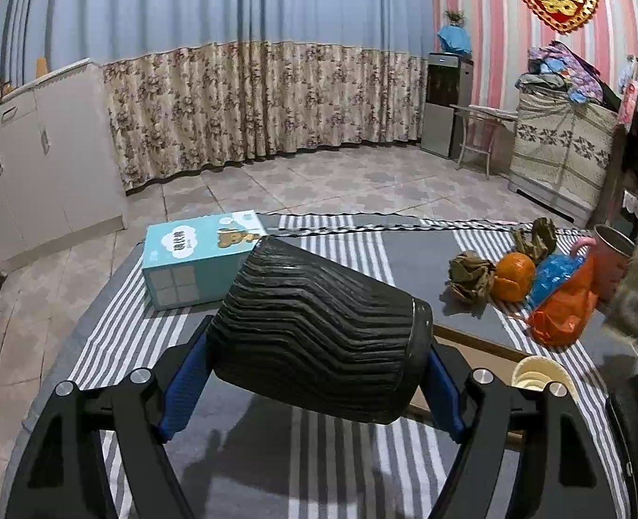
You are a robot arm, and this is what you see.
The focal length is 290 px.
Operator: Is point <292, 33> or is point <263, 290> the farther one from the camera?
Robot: Point <292, 33> sits farther back.
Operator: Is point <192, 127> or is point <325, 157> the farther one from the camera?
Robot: Point <325, 157> sits farther back.
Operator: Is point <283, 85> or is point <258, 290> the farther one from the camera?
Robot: Point <283, 85> sits farther back.
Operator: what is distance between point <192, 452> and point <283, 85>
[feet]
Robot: Close to 7.6 feet.
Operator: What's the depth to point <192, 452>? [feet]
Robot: Its depth is about 0.4 feet.
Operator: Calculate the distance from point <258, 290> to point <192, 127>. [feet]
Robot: 6.9 feet
